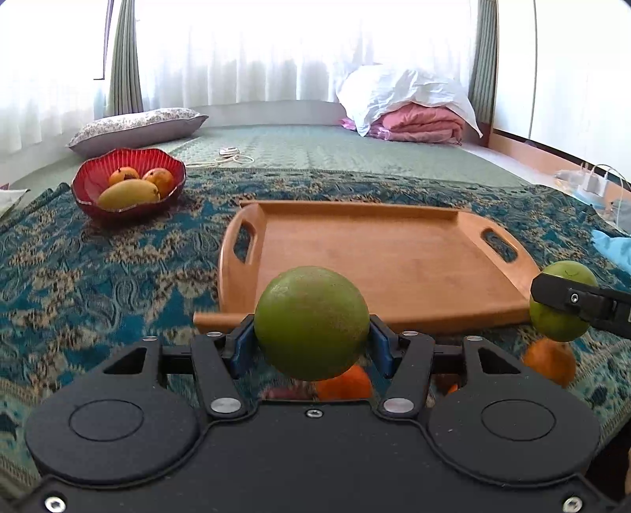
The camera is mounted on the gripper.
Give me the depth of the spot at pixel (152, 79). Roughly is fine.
~137 cm.
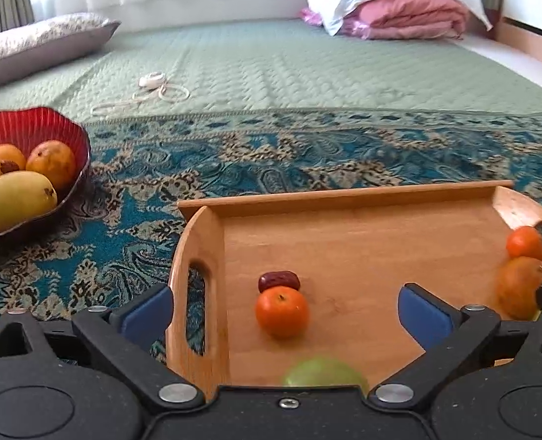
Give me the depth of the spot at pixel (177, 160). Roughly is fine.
~45 cm.
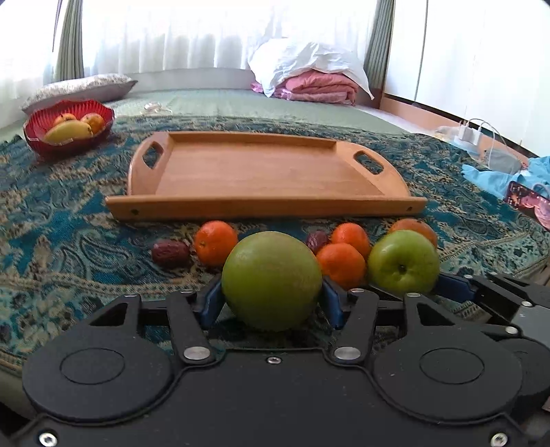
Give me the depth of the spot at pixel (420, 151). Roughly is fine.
~67 cm.
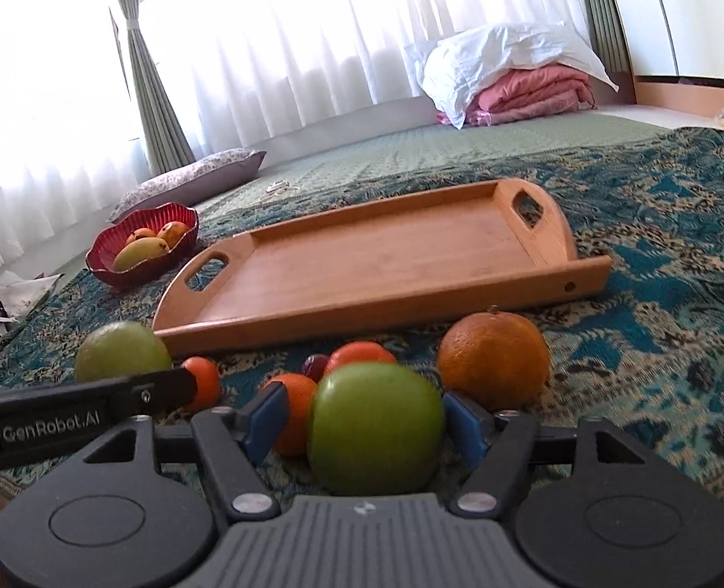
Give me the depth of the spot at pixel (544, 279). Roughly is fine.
~22 cm.
